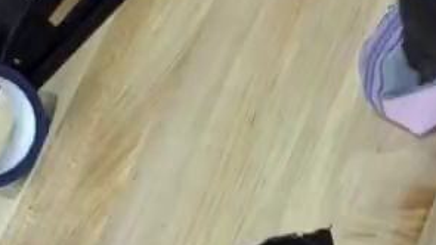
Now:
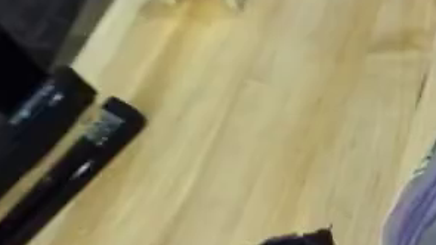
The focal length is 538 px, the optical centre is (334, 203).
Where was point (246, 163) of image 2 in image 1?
out of view
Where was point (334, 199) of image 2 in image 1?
[320, 27]
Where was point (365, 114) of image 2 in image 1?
out of view
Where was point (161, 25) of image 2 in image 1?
out of view
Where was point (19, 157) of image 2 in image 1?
out of view
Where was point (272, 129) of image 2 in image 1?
out of view
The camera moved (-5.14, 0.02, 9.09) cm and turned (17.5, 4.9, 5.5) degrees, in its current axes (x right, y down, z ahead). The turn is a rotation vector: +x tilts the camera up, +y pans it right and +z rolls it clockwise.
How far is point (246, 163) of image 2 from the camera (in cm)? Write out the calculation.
Same point in image 1: out of view, so can't triangulate
Depth by eye ≈ 35.8 cm
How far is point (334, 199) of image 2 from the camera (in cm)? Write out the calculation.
Same point in image 1: (320, 27)
Lens distortion: small
Without the rotation = (320, 27) rotated by (-17.5, -4.9, -5.5) degrees = (267, 201)
Shift in x = 267 − 334 = -67 px
Pixels from centre = 267 − 334 = -67 px
Depth = (focal length × move right − pixels from centre × move ahead) / shift = (538 × (-5.14) − (-67) × 9.09) / (-67) = (-2765.32 − (-609.03)) / (-67) = -2156.29 / (-67) = 32.2 cm
